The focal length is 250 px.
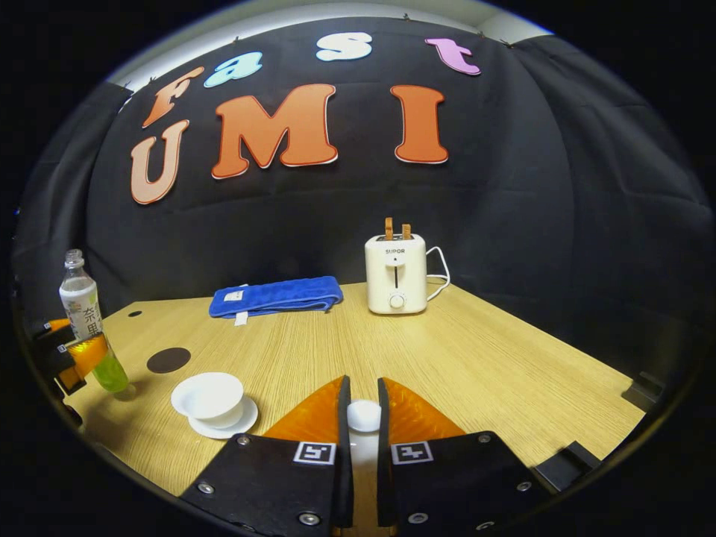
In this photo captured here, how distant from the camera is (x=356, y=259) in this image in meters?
0.71

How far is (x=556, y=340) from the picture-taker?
266mm

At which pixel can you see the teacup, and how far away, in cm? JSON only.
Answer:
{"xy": [209, 395], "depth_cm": 16.8}

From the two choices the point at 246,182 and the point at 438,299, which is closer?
the point at 438,299

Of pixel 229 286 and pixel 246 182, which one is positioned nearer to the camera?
pixel 246 182

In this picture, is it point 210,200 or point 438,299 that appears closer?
point 438,299

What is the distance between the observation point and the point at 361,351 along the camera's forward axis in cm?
34.8

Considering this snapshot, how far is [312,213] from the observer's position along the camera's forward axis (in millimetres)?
650

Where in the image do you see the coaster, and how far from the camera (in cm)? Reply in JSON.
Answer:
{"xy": [168, 360], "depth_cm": 29.1}

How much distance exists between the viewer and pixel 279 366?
312mm

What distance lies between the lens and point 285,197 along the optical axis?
2.051 feet

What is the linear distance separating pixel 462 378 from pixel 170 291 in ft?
2.99

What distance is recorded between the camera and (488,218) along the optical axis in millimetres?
660

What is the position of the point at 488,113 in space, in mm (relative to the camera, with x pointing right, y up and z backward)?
(425, 586, -539)

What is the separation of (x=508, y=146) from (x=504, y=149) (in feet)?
0.07

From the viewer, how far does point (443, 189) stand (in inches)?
25.46

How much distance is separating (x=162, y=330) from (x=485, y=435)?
641 millimetres

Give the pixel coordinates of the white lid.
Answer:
(363, 415)

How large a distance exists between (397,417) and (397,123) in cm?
73.9

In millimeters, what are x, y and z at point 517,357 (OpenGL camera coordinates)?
(223, -139, -256)
